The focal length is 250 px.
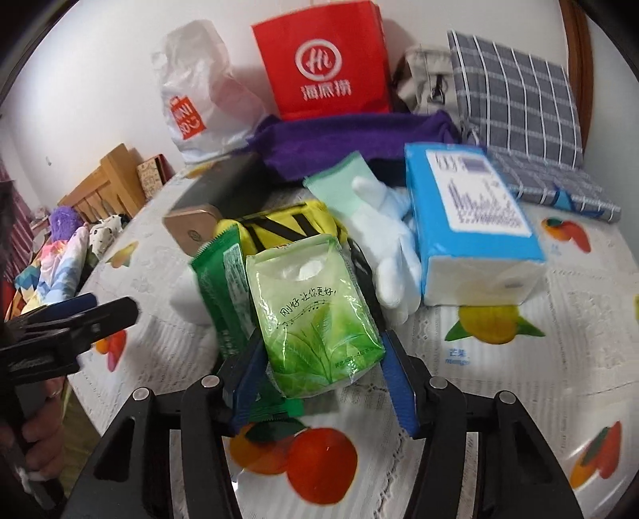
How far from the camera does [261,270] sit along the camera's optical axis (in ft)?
0.394

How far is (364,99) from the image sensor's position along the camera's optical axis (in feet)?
1.207

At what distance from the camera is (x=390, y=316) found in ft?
0.494

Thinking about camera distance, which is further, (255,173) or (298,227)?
(255,173)

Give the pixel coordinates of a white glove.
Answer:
(387, 248)

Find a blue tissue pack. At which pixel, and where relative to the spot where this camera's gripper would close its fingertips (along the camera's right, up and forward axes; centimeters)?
[471, 223], offset (9.3, 6.7, 0.6)

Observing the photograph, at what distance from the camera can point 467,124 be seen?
0.901ft

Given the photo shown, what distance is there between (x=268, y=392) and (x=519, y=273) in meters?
0.177

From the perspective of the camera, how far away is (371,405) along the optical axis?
0.133 m

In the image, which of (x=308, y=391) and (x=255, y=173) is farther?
(x=255, y=173)

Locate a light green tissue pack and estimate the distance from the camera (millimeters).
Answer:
[315, 315], 106 millimeters

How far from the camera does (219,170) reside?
255 millimetres

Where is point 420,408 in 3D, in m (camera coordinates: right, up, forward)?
(0.030, -0.043, 0.064)

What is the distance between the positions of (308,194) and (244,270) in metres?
0.184

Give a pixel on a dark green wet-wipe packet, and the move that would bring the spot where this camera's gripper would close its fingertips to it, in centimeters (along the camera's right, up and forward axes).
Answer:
(222, 295), offset (-6.6, 2.1, 1.6)

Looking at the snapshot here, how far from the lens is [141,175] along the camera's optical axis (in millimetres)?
716

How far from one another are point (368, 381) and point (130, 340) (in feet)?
0.793

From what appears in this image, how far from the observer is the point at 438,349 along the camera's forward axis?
0.145 m

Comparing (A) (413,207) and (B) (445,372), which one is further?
(A) (413,207)

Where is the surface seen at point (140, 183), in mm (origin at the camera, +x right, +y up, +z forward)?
(-750, 360, 742)

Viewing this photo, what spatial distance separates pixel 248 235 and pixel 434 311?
141 mm
